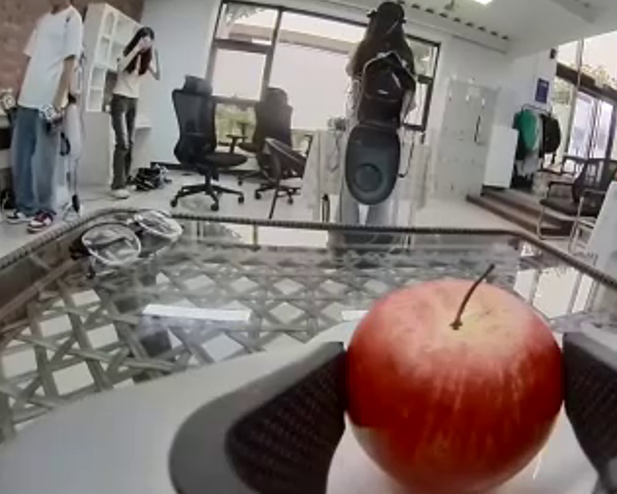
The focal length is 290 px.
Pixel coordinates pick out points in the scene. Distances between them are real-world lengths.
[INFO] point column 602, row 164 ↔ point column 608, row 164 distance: 0.2 feet
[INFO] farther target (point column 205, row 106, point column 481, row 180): point column 481, row 180
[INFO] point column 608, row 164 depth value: 5.9 feet
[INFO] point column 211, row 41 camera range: 11.6 feet
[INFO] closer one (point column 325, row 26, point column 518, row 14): point column 518, row 14
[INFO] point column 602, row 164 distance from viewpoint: 6.0 feet
